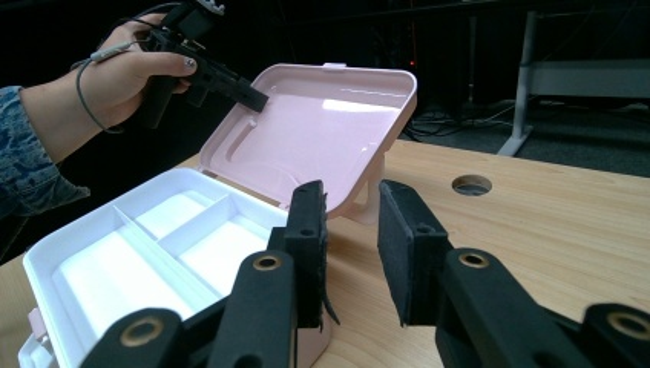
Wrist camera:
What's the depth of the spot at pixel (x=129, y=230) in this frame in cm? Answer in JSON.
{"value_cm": 32.1}

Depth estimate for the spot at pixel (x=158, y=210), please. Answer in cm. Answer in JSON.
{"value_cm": 34.8}

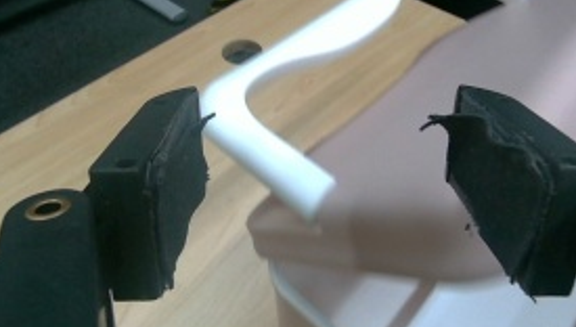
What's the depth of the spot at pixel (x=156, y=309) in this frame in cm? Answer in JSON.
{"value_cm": 35.5}

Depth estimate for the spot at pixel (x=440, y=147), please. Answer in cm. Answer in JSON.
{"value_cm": 16.2}

